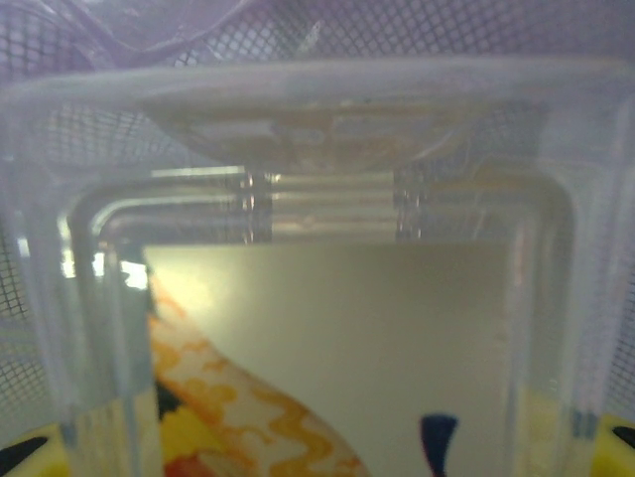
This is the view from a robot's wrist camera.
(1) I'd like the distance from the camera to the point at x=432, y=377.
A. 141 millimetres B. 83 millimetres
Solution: B. 83 millimetres
